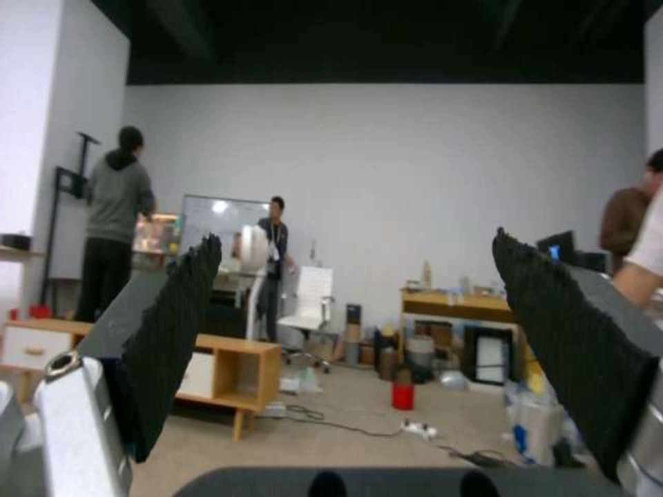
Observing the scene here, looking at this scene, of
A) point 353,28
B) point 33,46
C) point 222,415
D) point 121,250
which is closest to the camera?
point 222,415

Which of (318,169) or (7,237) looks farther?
(318,169)

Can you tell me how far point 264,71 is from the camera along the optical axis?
5.441 metres

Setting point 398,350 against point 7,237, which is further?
point 398,350

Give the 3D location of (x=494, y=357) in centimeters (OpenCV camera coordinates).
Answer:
(174.3, 92.9, 368.0)

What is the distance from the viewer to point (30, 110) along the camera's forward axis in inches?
150.65

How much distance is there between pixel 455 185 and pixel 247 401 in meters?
4.006

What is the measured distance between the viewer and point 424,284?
4.039m

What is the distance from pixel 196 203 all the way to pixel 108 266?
270.1 cm

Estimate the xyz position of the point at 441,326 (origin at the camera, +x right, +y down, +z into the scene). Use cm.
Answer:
(138.1, 79.3, 434.5)

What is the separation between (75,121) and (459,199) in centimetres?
509.1

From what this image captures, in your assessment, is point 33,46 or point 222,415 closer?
point 222,415

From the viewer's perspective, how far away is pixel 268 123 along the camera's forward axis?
17.699 ft

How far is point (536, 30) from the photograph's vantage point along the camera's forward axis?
5035 millimetres

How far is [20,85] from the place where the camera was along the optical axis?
3860mm

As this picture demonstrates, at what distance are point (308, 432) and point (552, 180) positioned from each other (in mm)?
4466

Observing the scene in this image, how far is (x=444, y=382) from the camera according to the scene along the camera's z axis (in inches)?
140.13

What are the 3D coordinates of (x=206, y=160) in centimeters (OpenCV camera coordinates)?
(-206.3, -101.8, 547.2)

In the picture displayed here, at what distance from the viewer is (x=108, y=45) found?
4558 millimetres

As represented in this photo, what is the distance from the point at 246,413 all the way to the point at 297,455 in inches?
22.23

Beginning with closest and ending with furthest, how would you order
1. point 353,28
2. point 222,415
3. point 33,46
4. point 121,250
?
point 222,415
point 121,250
point 33,46
point 353,28

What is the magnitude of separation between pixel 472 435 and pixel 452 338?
214.7 centimetres

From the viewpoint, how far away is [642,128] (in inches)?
185.16
